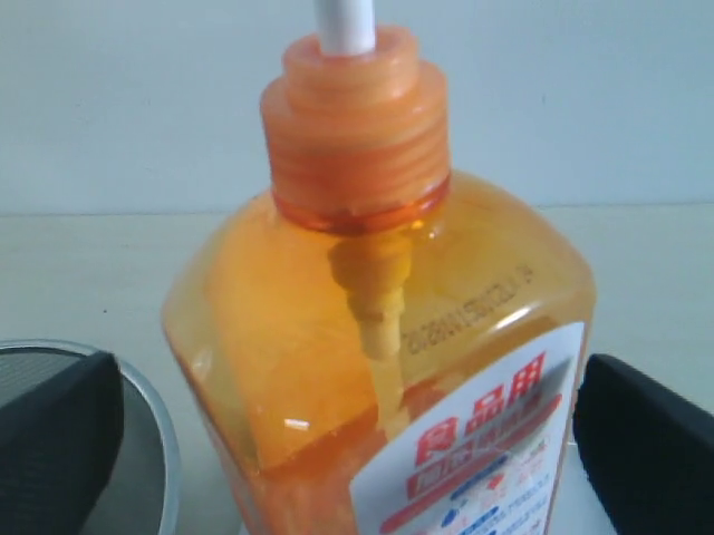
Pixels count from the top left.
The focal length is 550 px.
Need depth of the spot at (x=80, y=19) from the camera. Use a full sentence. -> The estimated depth of the spot at (x=80, y=19) from the camera is 42.5cm.
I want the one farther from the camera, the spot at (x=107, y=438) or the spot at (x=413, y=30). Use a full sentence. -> In terms of distance to the camera, between the spot at (x=107, y=438) and the spot at (x=413, y=30) the larger belongs to the spot at (x=413, y=30).
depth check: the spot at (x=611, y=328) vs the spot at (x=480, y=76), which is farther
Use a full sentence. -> Between the spot at (x=611, y=328) and the spot at (x=480, y=76), the greater distance from the camera belongs to the spot at (x=480, y=76).
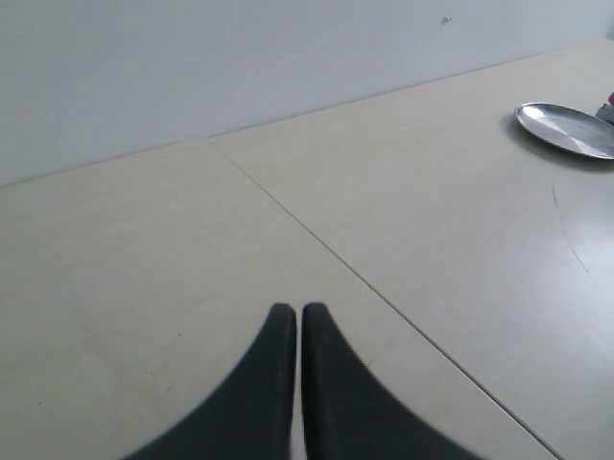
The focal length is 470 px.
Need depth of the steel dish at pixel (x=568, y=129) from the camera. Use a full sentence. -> The estimated depth of the steel dish at pixel (x=568, y=129) from the camera is 80.9cm.
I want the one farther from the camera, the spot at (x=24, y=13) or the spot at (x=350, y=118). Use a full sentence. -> In terms of distance to the camera, between the spot at (x=24, y=13) and the spot at (x=350, y=118) the larger belongs to the spot at (x=350, y=118).
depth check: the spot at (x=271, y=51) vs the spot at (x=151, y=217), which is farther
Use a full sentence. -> Between the spot at (x=271, y=51) and the spot at (x=151, y=217), the greater distance from the camera belongs to the spot at (x=271, y=51).
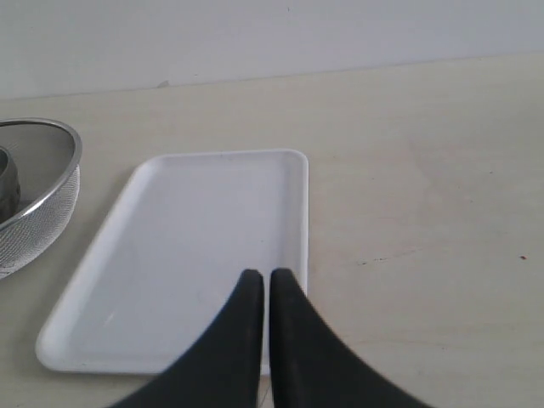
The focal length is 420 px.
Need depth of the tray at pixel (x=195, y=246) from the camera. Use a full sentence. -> The estimated depth of the tray at pixel (x=195, y=246) from the camera is 36.7cm.
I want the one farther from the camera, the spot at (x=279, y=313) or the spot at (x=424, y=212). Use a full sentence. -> In terms of distance to the camera, between the spot at (x=279, y=313) and the spot at (x=424, y=212) the larger belongs to the spot at (x=424, y=212).
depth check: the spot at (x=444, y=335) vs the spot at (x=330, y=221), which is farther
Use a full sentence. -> Between the spot at (x=444, y=335) and the spot at (x=330, y=221), the greater distance from the camera belongs to the spot at (x=330, y=221).
